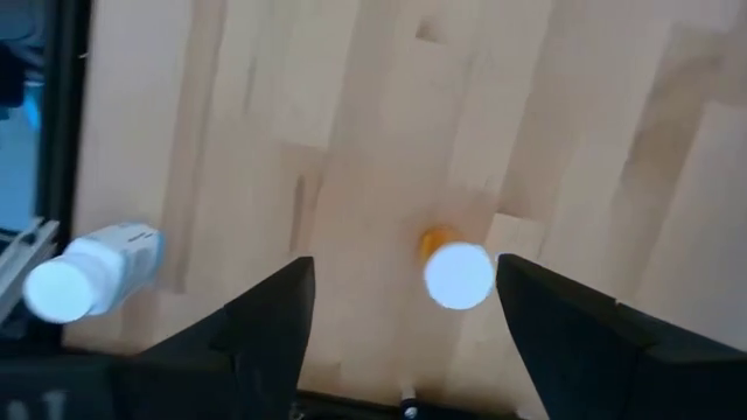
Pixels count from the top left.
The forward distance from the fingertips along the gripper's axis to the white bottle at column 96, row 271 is 11 centimetres.
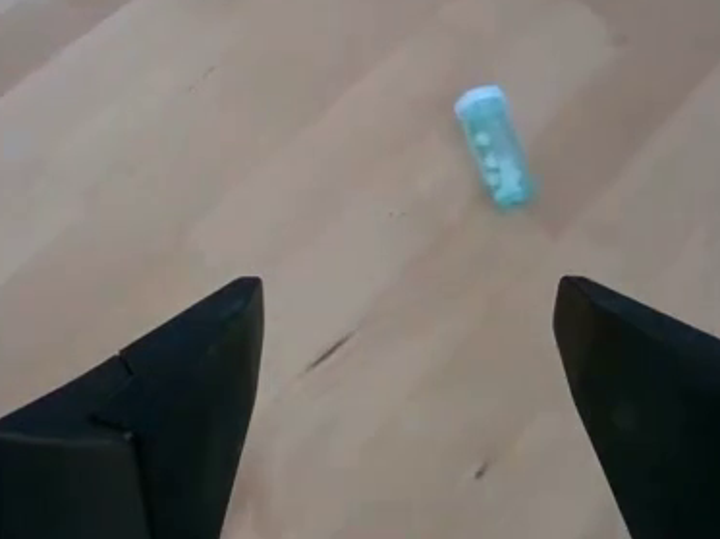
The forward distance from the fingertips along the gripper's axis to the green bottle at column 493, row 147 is 24 centimetres.
